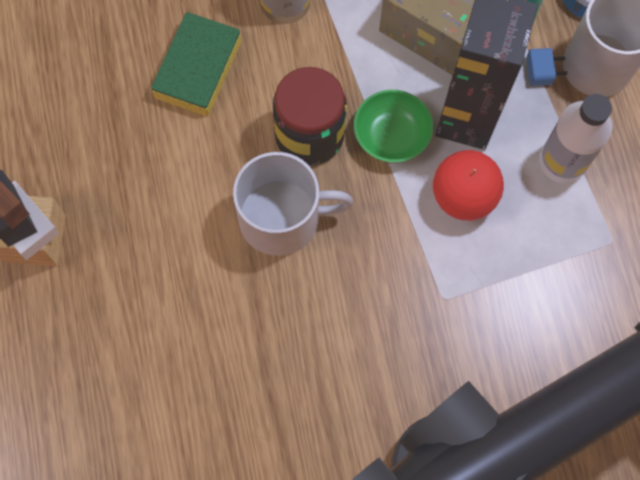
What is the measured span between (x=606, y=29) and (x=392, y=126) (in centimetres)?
28.0

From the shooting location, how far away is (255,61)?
3.921 feet

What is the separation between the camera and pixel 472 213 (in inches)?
42.89

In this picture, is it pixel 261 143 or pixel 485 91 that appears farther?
pixel 261 143

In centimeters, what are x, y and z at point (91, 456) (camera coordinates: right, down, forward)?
(-23.8, 22.5, 105.5)

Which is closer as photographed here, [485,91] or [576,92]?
[485,91]

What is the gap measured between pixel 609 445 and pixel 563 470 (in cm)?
5.6

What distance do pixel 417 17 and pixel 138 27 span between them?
1.096 ft

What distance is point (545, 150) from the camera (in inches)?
44.45

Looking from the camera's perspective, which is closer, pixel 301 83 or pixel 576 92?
pixel 301 83

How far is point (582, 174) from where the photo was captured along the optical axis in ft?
3.745

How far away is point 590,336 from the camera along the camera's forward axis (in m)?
1.100

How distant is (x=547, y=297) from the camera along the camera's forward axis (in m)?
1.112

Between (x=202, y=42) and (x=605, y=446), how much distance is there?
632mm

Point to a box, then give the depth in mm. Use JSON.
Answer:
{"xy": [486, 70], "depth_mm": 991}

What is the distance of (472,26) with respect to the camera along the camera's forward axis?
97.6cm

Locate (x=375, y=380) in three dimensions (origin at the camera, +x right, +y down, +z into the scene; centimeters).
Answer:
(5.9, 15.0, 108.2)

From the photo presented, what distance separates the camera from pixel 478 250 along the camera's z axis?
3.697 feet

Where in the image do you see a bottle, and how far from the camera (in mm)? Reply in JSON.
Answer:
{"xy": [577, 139], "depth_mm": 1051}
